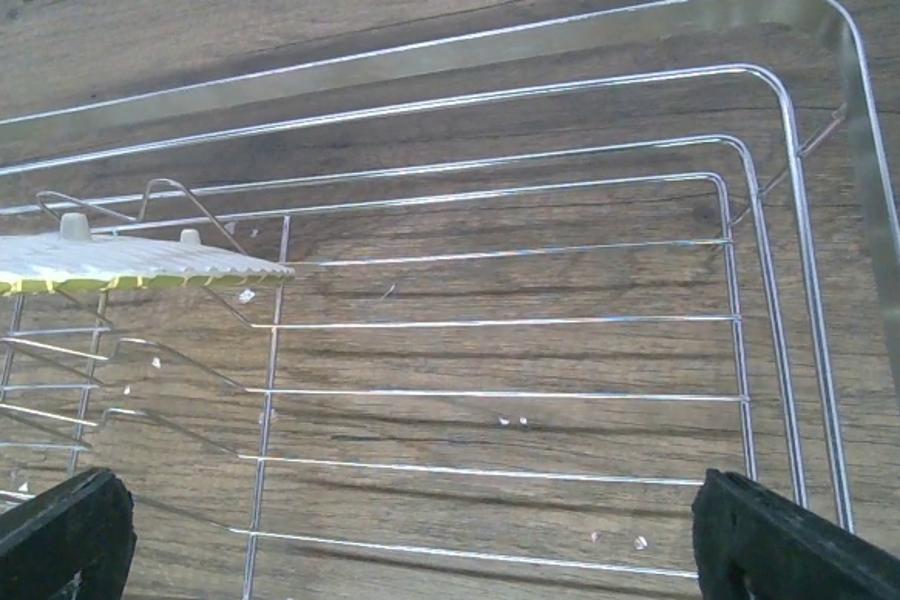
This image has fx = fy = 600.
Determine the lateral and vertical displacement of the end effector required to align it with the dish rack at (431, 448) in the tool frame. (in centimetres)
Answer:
The in-plane displacement from the gripper axis to the dish rack at (431, 448) amounts to 0.9 centimetres to the right and 10.7 centimetres down.
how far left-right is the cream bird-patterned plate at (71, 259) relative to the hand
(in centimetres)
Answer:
For the cream bird-patterned plate at (71, 259): 9.4 centimetres to the left.
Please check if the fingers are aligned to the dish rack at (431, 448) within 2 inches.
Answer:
No.
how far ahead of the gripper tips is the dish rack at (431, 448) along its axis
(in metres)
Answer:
0.143 metres in the pointing direction.
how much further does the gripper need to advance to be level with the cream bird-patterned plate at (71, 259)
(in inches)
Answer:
3.2 inches along the approach axis.
